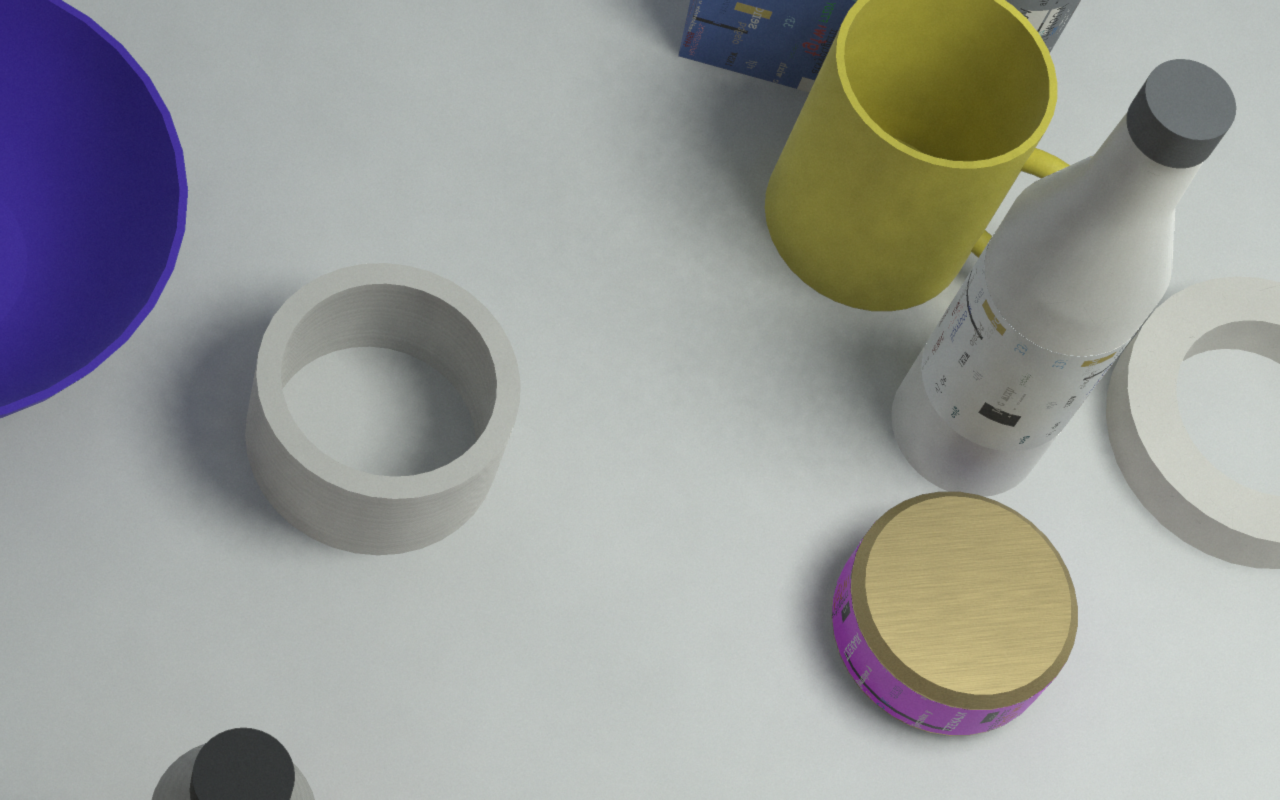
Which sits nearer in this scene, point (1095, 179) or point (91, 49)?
point (1095, 179)

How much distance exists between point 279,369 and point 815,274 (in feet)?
0.738

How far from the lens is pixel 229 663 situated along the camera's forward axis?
0.976 m

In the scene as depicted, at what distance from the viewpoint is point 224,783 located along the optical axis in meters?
0.824

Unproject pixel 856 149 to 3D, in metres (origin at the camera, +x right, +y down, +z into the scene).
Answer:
(0.078, -0.091, 1.017)

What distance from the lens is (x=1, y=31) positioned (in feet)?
3.375

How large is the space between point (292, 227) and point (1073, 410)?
299 mm

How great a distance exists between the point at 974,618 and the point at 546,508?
160 mm

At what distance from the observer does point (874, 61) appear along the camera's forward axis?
1083 millimetres

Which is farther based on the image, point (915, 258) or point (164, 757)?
point (915, 258)

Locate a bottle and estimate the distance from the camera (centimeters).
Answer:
[1059, 291], 94.1 centimeters

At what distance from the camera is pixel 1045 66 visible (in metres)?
1.033

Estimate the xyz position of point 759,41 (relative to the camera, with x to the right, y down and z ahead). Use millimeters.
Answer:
(47, -142, 1112)

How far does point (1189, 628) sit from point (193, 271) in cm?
39.6

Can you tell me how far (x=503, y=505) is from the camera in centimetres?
102.5

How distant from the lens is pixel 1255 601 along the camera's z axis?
107.1cm

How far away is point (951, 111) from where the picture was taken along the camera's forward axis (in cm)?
110.0

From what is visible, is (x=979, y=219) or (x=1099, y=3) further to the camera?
(x=1099, y=3)
